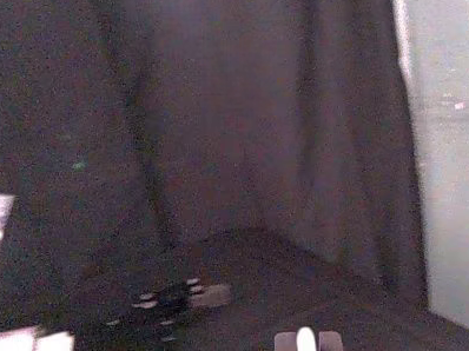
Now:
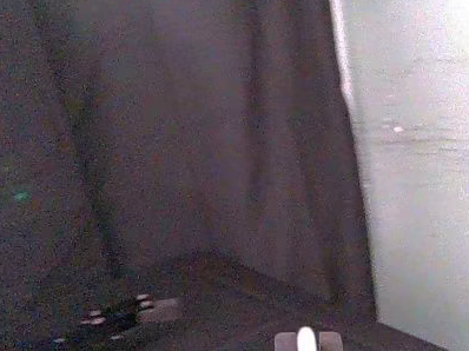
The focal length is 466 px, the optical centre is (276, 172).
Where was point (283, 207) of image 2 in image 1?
[334, 184]
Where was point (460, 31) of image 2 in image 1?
out of view
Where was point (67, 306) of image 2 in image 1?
[122, 276]
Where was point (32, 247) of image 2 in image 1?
[88, 218]
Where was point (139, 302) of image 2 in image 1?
[189, 286]
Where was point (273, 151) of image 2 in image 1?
[326, 126]
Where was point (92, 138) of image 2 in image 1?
[145, 112]
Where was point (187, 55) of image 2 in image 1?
[240, 27]
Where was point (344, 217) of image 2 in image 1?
[397, 196]
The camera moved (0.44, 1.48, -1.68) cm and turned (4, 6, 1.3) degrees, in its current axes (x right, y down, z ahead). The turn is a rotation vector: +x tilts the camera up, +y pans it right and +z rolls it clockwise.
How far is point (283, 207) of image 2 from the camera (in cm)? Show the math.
Same point in image 1: (334, 184)
Lens distortion: small
With the camera's turn undone = (334, 184) rotated by (-4, -6, -1.3) degrees = (286, 216)
Disparity in y = 216 − 207 = 9 px, too small to triangulate
Estimated depth ≈ 92.1 cm
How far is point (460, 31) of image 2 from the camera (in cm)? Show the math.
Same point in image 1: out of view, so can't triangulate
Estimated depth ≈ 69.8 cm
